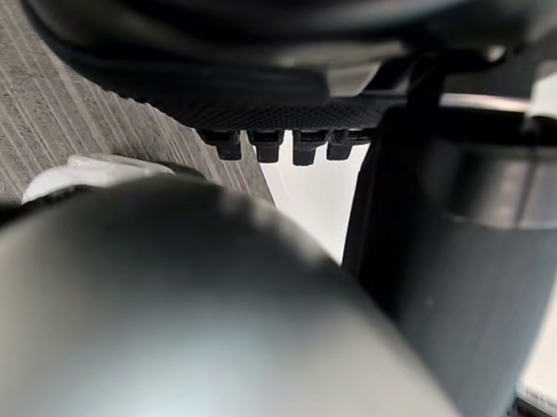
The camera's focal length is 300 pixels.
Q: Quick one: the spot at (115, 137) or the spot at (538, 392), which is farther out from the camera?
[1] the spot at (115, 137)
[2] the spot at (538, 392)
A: 1
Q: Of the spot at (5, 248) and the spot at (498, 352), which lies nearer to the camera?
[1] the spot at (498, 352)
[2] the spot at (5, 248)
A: 1
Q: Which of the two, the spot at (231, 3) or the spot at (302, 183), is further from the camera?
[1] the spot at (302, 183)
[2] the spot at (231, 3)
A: 1
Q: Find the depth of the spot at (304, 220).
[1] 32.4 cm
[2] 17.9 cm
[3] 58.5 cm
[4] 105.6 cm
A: 3
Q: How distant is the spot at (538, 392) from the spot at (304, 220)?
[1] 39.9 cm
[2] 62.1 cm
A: 1
